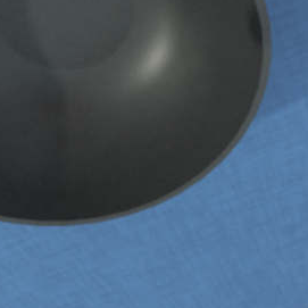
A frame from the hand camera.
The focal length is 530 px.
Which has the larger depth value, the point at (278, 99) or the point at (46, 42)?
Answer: the point at (278, 99)
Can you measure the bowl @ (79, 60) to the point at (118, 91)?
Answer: roughly 2.1 centimetres
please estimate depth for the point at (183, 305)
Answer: roughly 37.2 centimetres
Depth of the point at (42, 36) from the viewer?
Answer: roughly 21.7 centimetres
